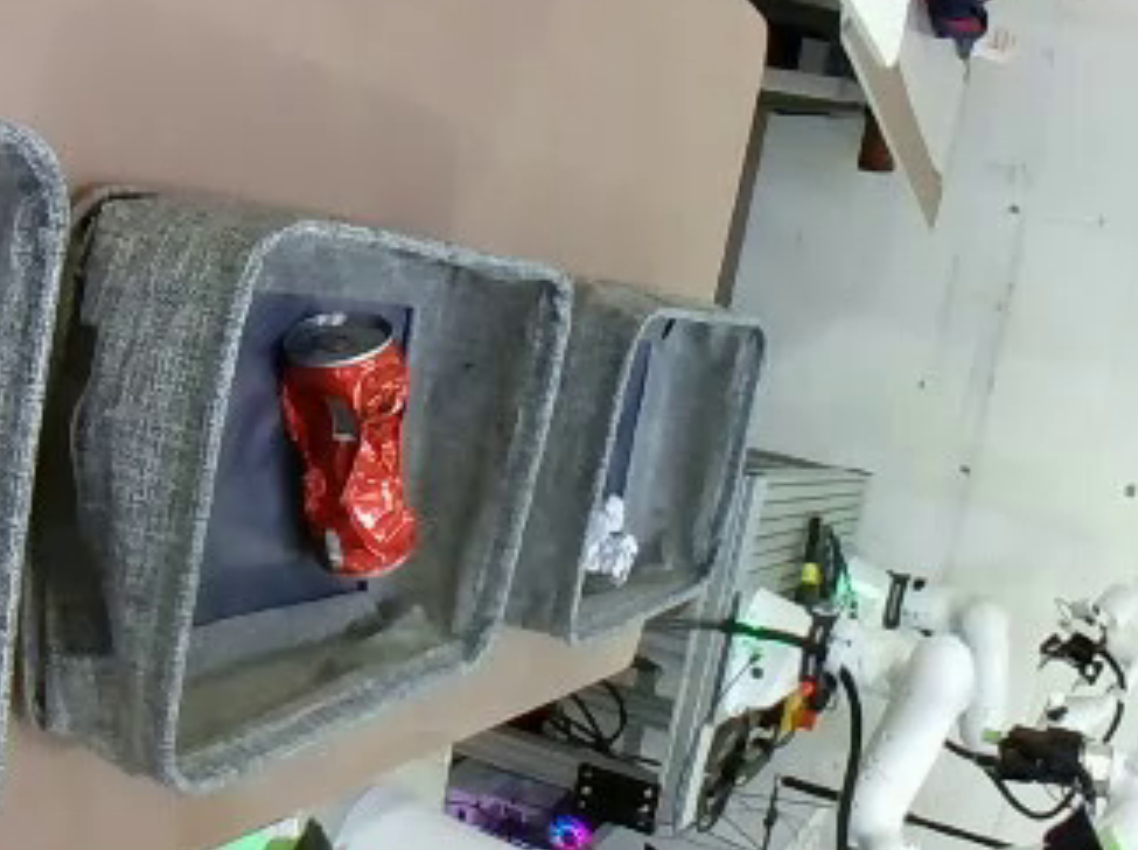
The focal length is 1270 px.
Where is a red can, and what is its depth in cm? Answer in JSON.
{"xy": [344, 383], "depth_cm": 55.4}
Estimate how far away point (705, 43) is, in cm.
95.4
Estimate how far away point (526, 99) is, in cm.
72.7
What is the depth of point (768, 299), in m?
3.75
